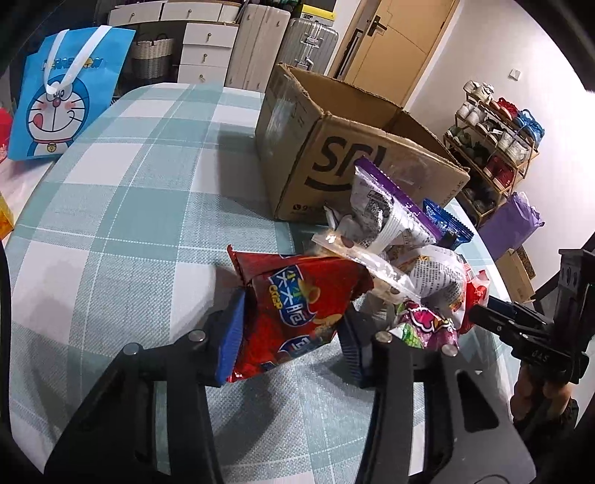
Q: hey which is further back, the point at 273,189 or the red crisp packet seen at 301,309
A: The point at 273,189
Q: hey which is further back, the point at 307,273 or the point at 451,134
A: The point at 451,134
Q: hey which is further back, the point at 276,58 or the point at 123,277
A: The point at 276,58
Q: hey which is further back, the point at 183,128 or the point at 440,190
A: The point at 183,128
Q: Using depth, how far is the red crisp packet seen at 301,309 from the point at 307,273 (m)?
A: 0.017 m
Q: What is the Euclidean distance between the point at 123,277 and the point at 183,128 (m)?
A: 0.275 m
